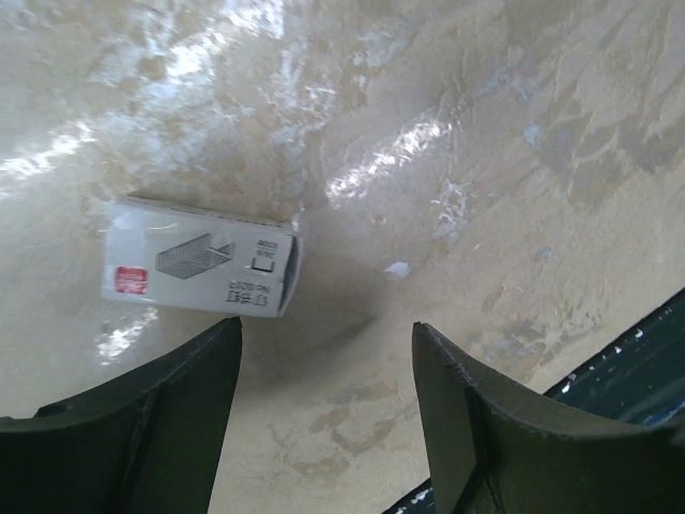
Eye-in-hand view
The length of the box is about 6.1 centimetres.
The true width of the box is 3.2 centimetres.
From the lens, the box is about 13.0 centimetres away.
